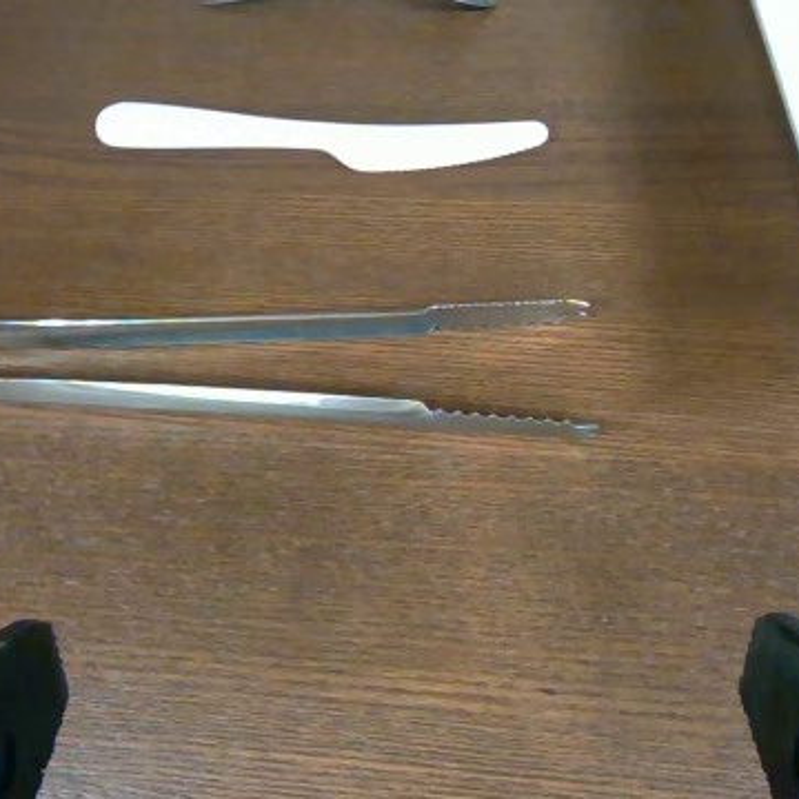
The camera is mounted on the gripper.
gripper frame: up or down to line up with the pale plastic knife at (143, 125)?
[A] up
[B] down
[A] up

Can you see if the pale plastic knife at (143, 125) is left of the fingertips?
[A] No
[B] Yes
[B] Yes

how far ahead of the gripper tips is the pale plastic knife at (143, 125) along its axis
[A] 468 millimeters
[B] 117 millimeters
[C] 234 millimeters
[C] 234 millimeters

